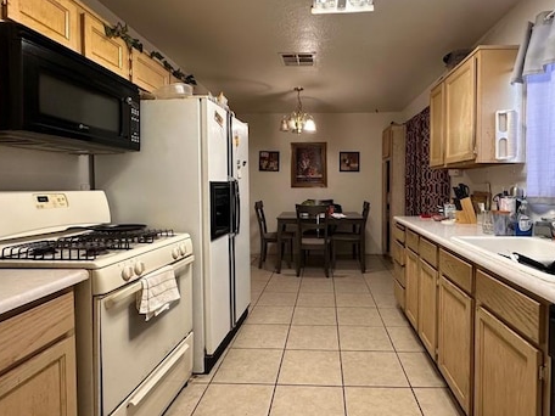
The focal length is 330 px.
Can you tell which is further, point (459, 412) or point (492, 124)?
point (492, 124)

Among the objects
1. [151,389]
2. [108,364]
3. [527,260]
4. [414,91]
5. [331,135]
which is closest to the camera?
[527,260]

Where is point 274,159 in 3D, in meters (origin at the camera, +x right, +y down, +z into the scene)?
(-0.02, -0.84, 5.69)

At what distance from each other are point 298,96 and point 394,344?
3.42 meters

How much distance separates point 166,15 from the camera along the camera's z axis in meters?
2.42

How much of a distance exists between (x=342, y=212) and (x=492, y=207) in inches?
124

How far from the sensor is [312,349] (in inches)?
94.8

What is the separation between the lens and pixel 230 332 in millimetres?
2569

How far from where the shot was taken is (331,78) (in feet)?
12.2

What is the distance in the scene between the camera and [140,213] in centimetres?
216

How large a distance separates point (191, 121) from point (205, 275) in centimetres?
96

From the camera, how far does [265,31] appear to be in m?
2.57

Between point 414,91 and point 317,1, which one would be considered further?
point 414,91

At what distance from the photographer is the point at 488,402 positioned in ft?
4.18

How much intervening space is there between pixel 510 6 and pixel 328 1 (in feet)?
4.19

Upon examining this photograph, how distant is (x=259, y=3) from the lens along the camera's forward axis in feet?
7.14

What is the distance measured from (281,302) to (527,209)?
91.3 inches

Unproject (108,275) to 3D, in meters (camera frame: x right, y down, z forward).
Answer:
(-0.61, 0.25, 1.32)

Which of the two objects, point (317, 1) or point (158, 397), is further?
point (317, 1)

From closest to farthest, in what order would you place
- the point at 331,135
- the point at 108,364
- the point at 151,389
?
the point at 108,364 < the point at 151,389 < the point at 331,135

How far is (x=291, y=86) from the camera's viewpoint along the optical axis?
4120mm

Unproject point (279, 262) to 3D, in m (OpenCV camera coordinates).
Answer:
(0.05, 0.72, 4.50)

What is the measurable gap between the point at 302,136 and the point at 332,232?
1833mm
